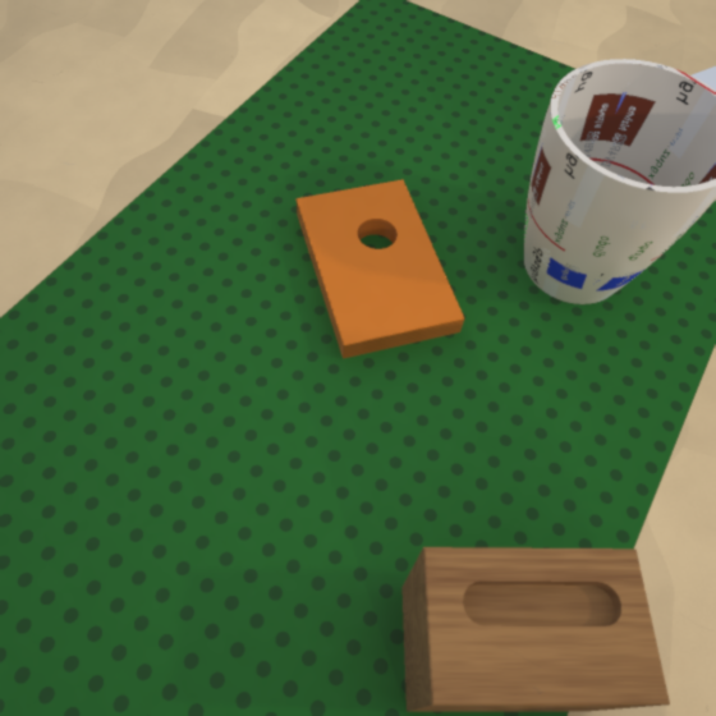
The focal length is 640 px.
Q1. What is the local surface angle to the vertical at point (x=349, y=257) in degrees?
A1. 90°

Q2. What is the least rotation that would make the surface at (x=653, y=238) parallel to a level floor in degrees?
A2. 84°

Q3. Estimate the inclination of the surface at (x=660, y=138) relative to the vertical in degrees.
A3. 6°

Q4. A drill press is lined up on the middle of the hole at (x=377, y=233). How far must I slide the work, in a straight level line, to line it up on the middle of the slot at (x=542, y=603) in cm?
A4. 21.1 centimeters

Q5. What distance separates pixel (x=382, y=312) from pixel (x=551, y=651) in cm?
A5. 18.2 centimeters

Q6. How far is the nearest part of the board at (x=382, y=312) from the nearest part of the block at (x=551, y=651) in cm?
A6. 11.7 centimeters

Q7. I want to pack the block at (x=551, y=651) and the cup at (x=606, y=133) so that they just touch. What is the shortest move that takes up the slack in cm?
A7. 14.2 centimeters

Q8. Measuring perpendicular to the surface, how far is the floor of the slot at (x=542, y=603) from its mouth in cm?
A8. 0.6 centimeters

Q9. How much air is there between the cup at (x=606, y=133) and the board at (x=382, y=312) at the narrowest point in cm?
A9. 4.8 centimeters

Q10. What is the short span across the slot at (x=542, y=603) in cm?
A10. 1.4 centimeters

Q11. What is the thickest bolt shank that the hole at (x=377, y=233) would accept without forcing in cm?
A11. 2.3 centimeters

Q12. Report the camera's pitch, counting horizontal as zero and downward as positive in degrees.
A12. 60°

